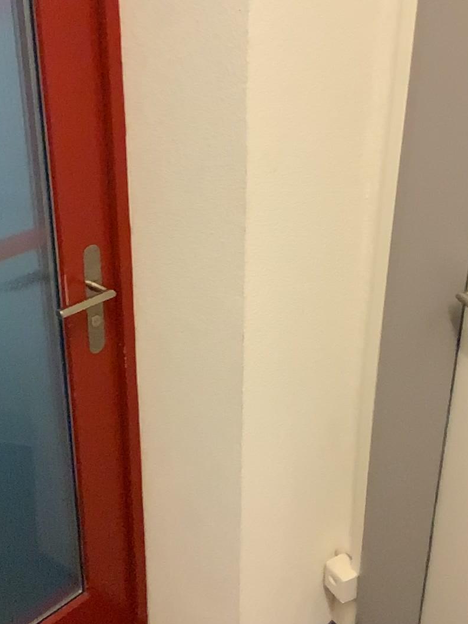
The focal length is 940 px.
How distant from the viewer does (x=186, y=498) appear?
6.32ft

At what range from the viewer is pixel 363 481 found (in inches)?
76.4

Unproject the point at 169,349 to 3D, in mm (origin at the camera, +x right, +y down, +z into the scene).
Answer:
(-123, 70, 1781)

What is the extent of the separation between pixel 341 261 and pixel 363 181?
0.15m

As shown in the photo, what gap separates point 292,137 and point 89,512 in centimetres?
97

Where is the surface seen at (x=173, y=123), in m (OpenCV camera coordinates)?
(-0.10, -0.31, 1.54)

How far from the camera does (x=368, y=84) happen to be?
1612 millimetres

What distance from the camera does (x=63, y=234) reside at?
1.71 meters

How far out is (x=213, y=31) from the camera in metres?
1.40

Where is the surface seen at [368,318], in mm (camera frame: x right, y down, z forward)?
(260, 12, 1823)

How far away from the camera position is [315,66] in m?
1.49

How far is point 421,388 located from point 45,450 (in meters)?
0.75

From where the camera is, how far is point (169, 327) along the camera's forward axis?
176cm

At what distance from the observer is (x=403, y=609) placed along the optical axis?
2128 mm

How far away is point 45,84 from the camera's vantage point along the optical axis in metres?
1.56
